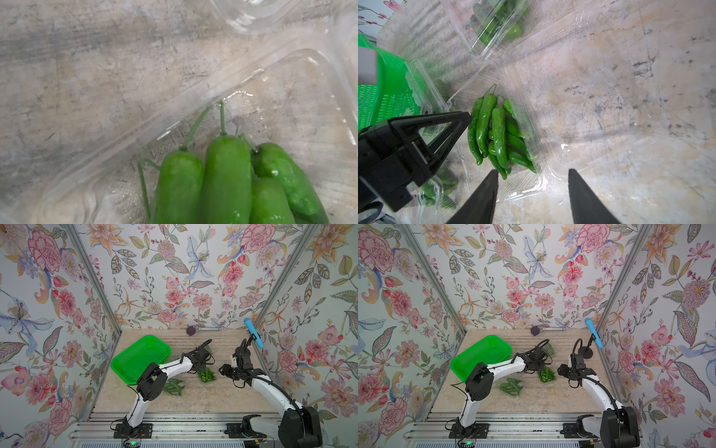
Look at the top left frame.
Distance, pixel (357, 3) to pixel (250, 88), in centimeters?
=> 9.6 cm
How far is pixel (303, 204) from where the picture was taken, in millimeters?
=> 135 mm
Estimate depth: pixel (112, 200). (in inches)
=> 5.7 in
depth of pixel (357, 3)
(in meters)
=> 0.173 m
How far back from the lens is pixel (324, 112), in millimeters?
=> 169 mm
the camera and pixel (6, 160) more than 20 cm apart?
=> no
